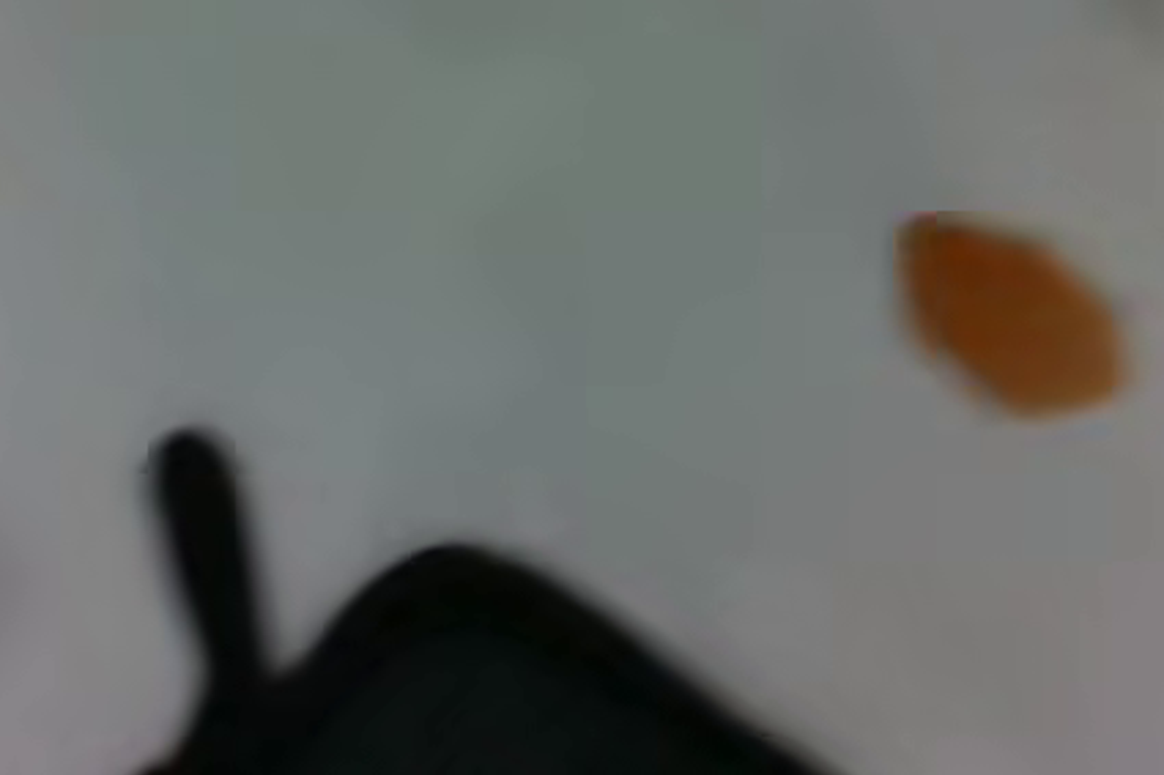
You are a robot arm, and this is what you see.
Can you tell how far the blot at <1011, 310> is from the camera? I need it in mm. 373 mm
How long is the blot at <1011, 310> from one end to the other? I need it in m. 0.058 m
